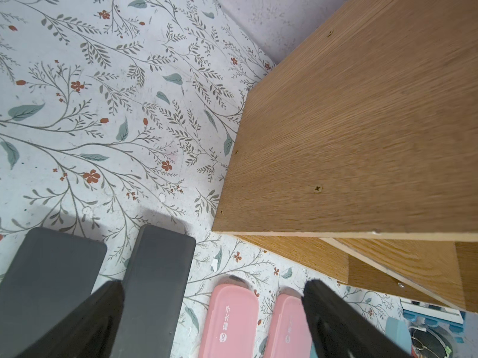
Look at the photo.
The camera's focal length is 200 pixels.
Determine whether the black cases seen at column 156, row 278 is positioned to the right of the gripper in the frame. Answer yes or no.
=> No
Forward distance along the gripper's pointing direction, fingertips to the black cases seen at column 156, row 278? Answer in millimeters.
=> ~86 mm
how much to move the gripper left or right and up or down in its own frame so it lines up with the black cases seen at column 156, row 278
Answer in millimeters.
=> 67 mm to the left, then 103 mm down
